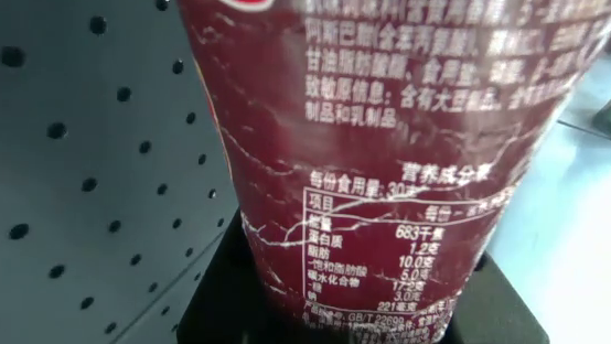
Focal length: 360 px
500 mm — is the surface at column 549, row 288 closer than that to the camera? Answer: Yes.
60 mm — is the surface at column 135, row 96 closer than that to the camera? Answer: No.
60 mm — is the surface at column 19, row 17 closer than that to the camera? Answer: No.
